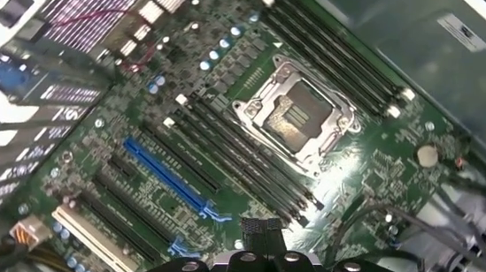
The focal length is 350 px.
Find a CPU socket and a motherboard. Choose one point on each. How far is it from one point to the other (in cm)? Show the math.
CPU socket: pixel (294, 115), depth ≈ 31.5 cm
Motherboard: pixel (247, 107), depth ≈ 31.0 cm
Gap in the image plane ≈ 4.3 cm
Depth gap = 31.5 - 31.0 = 0.5 cm
Total distance = sqrt(gap in the image plane^2 + depth gap^2) = sqrt(4.3^2 + 0.5^2) = 4.3 cm
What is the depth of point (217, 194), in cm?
31.1
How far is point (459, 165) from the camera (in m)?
0.30
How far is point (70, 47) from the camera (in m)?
0.25
